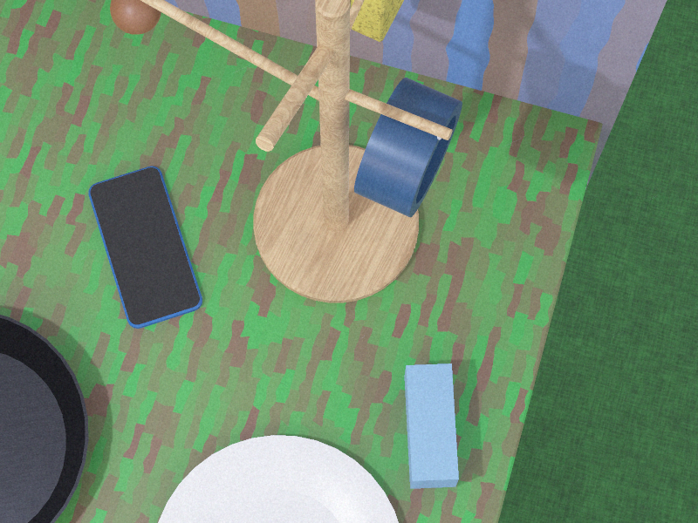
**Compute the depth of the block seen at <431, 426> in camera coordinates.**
roughly 4.7 feet

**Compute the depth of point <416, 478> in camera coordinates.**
roughly 4.6 feet

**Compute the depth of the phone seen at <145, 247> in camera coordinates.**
roughly 4.9 feet

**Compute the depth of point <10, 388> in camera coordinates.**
roughly 4.8 feet

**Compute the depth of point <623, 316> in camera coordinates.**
roughly 7.9 feet

